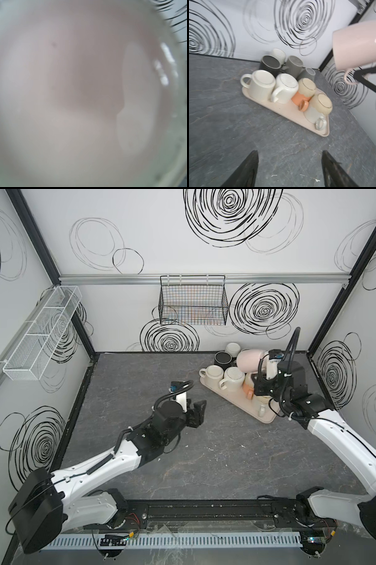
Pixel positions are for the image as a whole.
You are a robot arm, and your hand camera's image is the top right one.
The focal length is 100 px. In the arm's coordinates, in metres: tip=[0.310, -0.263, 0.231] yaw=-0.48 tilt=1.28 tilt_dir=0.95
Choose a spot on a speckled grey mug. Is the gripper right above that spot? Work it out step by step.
Speckled grey mug: at (322, 103)
Where the gripper would land: (246, 186)
Gap right in the image ~ 0.196 m
Gap up in the image ~ 0.221 m
Image right, in the arm's axes = (cos(yaw), sin(yaw)) = (cos(-0.48), sin(-0.48)) = (0.887, -0.462)
Image up, in the arm's axes = (-sin(yaw), cos(yaw)) = (0.462, 0.887)
Move = gap right * image right + gap up * image up = 0.196 * (0.887, -0.462) + 0.221 * (0.462, 0.887) = (0.276, 0.105) m
Target = tip + move = (0.310, -0.263) + (0.276, 0.105) = (0.586, -0.158) m
Length of the move = sqrt(0.276**2 + 0.105**2) = 0.295 m
Lined up (within 0.02 m)? 0.295 >= 0.02, so no
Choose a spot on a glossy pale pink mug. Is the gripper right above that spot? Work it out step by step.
Glossy pale pink mug: at (366, 44)
Where the gripper would land: (246, 186)
Gap right in the image ~ 0.111 m
Gap up in the image ~ 0.158 m
Image right, in the arm's axes = (cos(yaw), sin(yaw)) = (cos(-0.48), sin(-0.48)) = (0.887, -0.462)
Image up, in the arm's axes = (-sin(yaw), cos(yaw)) = (0.462, 0.887)
Move = gap right * image right + gap up * image up = 0.111 * (0.887, -0.462) + 0.158 * (0.462, 0.887) = (0.171, 0.089) m
Target = tip + move = (0.310, -0.263) + (0.171, 0.089) = (0.481, -0.174) m
Length of the move = sqrt(0.171**2 + 0.089**2) = 0.193 m
Lined up (within 0.02 m)? 0.193 >= 0.02, so no
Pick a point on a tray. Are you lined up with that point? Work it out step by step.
Tray: at (287, 115)
Where the gripper would land: (246, 186)
Gap right in the image ~ 0.096 m
Gap up in the image ~ 0.202 m
Image right, in the arm's axes = (cos(yaw), sin(yaw)) = (cos(-0.48), sin(-0.48)) = (0.887, -0.462)
Image up, in the arm's axes = (-sin(yaw), cos(yaw)) = (0.462, 0.887)
Move = gap right * image right + gap up * image up = 0.096 * (0.887, -0.462) + 0.202 * (0.462, 0.887) = (0.178, 0.135) m
Target = tip + move = (0.310, -0.263) + (0.178, 0.135) = (0.488, -0.128) m
Length of the move = sqrt(0.178**2 + 0.135**2) = 0.223 m
Lined up (within 0.02 m)? 0.223 >= 0.02, so no
